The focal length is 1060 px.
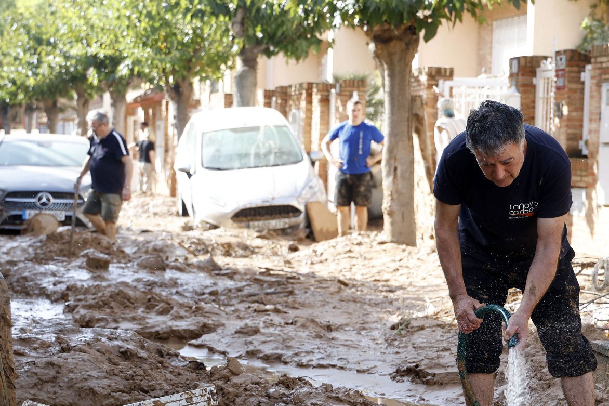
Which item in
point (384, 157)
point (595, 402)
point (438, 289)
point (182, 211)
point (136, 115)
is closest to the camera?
point (595, 402)

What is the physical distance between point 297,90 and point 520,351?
20.1m

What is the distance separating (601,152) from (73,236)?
7020 millimetres

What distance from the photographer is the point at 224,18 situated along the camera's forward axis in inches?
813

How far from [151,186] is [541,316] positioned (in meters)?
29.0

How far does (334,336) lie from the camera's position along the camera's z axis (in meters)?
8.46

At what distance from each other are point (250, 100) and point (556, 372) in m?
17.4

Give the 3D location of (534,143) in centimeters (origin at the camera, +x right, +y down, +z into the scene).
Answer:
(99, -26, 465)

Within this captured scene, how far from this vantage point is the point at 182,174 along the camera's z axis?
1816 cm

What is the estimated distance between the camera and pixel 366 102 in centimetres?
2691

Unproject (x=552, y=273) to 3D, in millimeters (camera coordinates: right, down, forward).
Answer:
(1061, 304, 4582)

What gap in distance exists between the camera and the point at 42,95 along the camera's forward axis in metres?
44.4

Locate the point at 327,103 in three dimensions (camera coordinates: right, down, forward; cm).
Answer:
(49, -213, 2300)

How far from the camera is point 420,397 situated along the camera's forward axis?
6.49 meters

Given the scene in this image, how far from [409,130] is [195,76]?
1287cm

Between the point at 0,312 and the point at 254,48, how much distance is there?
1787 centimetres

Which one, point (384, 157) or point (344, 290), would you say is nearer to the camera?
point (344, 290)

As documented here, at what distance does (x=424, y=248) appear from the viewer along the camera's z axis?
1367cm

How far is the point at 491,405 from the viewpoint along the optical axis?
5282mm

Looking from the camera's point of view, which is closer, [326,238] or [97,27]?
[326,238]

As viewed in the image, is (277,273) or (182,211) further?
(182,211)

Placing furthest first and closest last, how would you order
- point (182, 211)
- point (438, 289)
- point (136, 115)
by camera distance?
1. point (136, 115)
2. point (182, 211)
3. point (438, 289)

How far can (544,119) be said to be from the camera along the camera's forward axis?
51.6 ft
